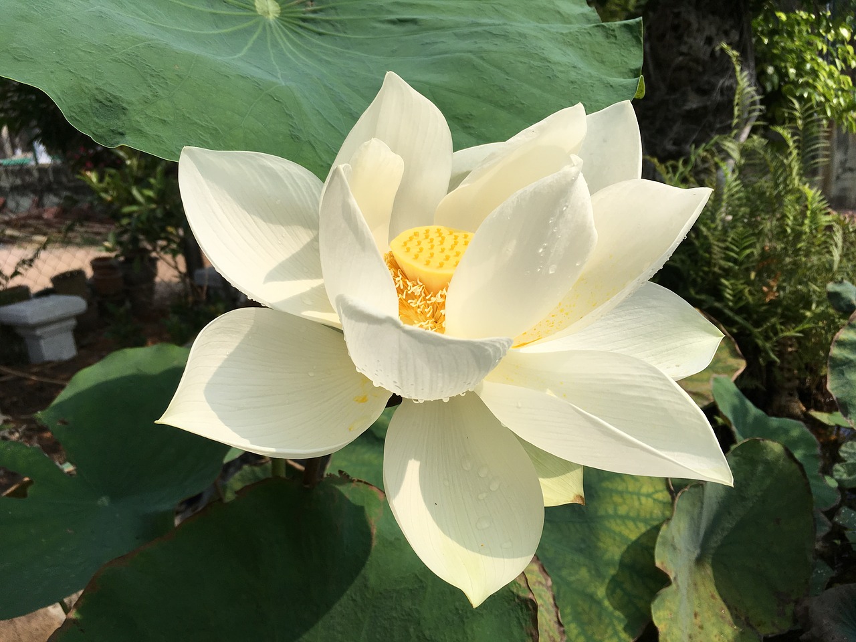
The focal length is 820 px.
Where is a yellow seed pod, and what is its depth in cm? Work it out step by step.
Location: (430, 253)
Edges: (394, 257), (465, 249)
Apparent size = √((465 − 394)² + (257 − 249)²) = 71 px
Physical size ≈ 3.1 cm
Distance from the camera = focal length × physical size ÷ apparent size = 820 × 3.1 ÷ 71 = 35.8 cm
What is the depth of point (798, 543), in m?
0.49
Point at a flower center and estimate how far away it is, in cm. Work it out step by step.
Location: (424, 272)
Edges: (416, 326), (433, 225)
Apparent size = √((433 − 416)² + (326 − 225)²) = 102 px
Physical size ≈ 4.5 cm
Distance from the camera = focal length × physical size ÷ apparent size = 820 × 4.5 ÷ 102 = 36.2 cm
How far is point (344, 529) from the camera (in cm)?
36.9
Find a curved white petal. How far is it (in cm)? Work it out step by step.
Location: (605, 413)
Edges: (491, 376), (721, 451)
Apparent size = √((721 − 491)² + (451 − 376)²) = 242 px
Physical size ≈ 9.1 cm
Distance from the camera = focal length × physical size ÷ apparent size = 820 × 9.1 ÷ 242 = 30.8 cm
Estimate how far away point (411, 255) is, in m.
0.36
